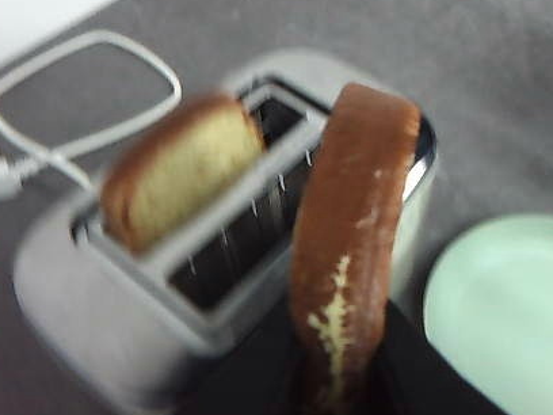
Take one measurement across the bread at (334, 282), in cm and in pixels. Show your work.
Real size ≈ 1.5 cm
Edge pixels: (290, 274), (388, 292)
Size in the image = sqrt((388 - 290)^2 + (292 - 274)^2) = 100 px
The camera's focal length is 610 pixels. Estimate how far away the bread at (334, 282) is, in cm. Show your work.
Distance from the camera = focal length * real size / size in the image = 610 * 1.5 / 100 = 9.2 cm
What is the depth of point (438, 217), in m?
0.575
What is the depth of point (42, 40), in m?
0.719
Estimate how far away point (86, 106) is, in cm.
65.2
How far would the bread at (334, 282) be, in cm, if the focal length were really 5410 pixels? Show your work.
Distance from the camera = focal length * real size / size in the image = 5410 * 1.5 / 100 = 81.2 cm
